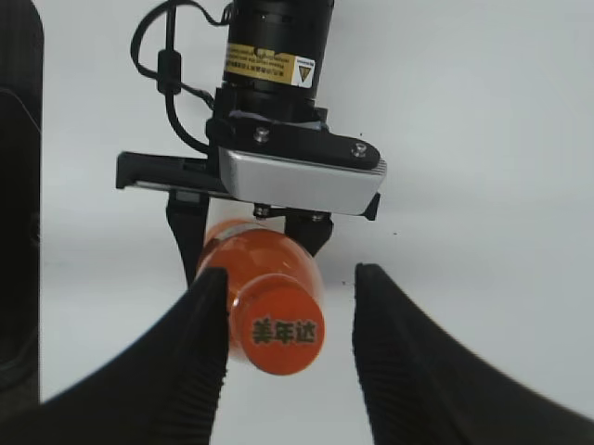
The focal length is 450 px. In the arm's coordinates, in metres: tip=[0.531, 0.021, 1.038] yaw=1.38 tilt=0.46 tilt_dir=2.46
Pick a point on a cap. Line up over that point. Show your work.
Cap: at (276, 335)
Where the gripper would land: (250, 261)
Gap right in the image ≈ 0.003 m
Gap up in the image ≈ -0.020 m
Image right, in the arm's axes = (cos(yaw), sin(yaw)) = (cos(1.38), sin(1.38)) = (0.190, 0.982)
Image up, in the arm's axes = (-sin(yaw), cos(yaw)) = (-0.982, 0.190)
Move = gap right × image right + gap up × image up = 0.003 × (0.190, 0.982) + (-0.020) × (-0.982, 0.190) = (0.020, -0.001) m
New position = tip + move = (0.531, 0.021) + (0.020, -0.001) = (0.551, 0.020) m
Length of the move = √(0.020² + (-0.001)²) = 0.02002 m
Already lined up (within 0.02 m)? 0.02002 ≥ 0.02, so no
